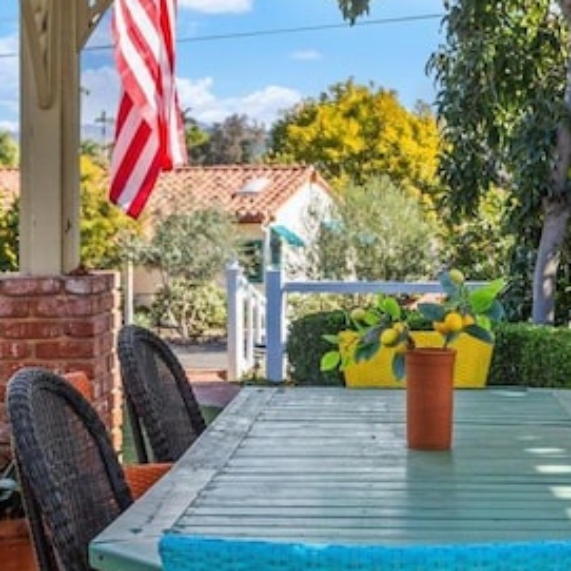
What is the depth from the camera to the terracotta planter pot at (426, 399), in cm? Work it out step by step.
Edge pixels: (429, 346), (429, 452)
True size parallel to the image plane ≈ 22.6 cm
Apparent size = 452 - 346 = 106 px
Focal length ≈ 1320 px
Depth = focal length · true size / apparent size = 1320 · 22.6 / 106 = 281.4 cm
